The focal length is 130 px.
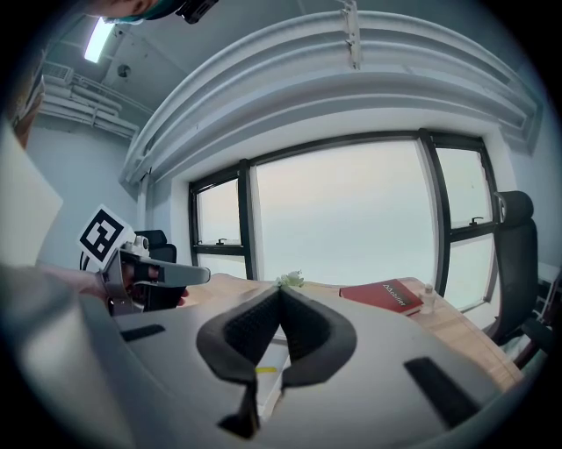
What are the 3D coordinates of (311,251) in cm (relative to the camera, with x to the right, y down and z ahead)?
(23.1, 22.4, 103.5)

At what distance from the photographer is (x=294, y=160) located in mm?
1078

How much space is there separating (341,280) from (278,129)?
3.976ft

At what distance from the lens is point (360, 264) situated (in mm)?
899

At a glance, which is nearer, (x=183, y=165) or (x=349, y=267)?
(x=349, y=267)

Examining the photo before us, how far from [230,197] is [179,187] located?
0.728 meters

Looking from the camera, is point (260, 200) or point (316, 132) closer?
point (316, 132)

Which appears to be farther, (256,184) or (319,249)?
(256,184)

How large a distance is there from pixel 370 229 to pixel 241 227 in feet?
3.473

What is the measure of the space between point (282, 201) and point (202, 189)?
101.1 cm

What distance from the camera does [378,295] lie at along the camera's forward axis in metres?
0.349

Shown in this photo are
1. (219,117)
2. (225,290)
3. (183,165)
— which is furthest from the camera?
(183,165)

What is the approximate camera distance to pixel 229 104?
27.59 inches

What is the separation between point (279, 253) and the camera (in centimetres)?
113.3

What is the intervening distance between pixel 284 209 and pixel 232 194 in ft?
1.894

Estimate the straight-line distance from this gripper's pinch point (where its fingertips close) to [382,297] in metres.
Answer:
0.445

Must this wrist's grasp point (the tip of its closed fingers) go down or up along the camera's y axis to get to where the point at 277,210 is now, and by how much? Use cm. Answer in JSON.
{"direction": "up", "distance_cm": 16.8}

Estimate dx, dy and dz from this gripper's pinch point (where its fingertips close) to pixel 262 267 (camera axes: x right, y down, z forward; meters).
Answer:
(-0.180, 0.353, 1.080)

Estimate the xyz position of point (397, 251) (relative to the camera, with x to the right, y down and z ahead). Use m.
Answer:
(0.855, 0.208, 0.796)

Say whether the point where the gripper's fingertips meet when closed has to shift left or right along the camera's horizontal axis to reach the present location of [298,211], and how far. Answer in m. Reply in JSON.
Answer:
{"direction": "right", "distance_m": 0.135}

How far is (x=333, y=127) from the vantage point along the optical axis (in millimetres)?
802

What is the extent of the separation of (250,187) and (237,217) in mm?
323

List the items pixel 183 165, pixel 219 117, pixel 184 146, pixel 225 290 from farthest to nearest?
1. pixel 183 165
2. pixel 184 146
3. pixel 219 117
4. pixel 225 290

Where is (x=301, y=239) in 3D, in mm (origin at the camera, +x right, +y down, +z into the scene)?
(156, 134, 1063)

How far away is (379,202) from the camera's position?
0.846 metres

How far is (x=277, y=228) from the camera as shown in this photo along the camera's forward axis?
1.140 m

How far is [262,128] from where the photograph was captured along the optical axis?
0.834 meters
